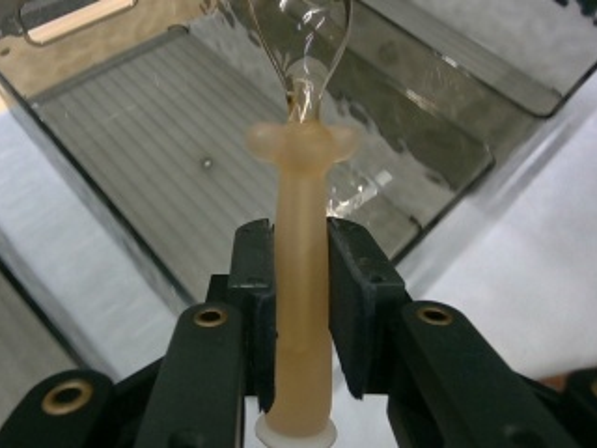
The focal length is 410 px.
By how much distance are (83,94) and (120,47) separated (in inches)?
2.01

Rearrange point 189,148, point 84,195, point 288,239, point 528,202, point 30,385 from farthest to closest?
point 528,202 > point 189,148 > point 84,195 > point 30,385 > point 288,239

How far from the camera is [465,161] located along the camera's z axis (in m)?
0.210

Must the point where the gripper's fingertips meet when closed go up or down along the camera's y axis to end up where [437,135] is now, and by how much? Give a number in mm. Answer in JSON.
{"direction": "up", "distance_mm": 53}

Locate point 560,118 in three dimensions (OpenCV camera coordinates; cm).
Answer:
(20.6, -8.3, 33.5)

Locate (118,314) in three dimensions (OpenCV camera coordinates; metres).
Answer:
(-0.097, 0.048, 0.209)

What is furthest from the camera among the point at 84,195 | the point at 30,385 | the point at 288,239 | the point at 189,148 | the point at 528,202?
the point at 528,202

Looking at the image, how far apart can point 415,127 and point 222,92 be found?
148mm

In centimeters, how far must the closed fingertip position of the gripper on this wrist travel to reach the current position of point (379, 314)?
4.4

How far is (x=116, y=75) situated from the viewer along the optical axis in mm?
291

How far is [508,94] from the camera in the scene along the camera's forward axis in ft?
1.099

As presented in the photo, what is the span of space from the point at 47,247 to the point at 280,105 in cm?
18.2

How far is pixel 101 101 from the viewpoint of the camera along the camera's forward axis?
0.276 meters

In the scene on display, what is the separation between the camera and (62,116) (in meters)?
0.265

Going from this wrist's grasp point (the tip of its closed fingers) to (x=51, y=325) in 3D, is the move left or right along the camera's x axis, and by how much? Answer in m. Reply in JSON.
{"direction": "left", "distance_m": 0.126}

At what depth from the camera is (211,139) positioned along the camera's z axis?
0.899ft

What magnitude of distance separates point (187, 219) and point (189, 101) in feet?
0.324

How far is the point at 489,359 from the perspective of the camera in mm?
61

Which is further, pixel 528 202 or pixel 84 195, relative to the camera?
pixel 528 202

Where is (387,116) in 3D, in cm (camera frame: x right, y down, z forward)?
(4.9, -6.0, 23.0)

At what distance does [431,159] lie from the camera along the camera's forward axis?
0.226 m

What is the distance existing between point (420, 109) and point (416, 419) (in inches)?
6.87

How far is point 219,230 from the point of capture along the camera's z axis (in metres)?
0.241

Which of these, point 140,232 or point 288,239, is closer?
point 288,239

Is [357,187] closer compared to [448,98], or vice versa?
[448,98]

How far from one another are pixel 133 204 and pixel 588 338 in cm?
27.8

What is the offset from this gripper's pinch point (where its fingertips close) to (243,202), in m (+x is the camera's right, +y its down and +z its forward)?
(-0.035, -0.021, 0.139)
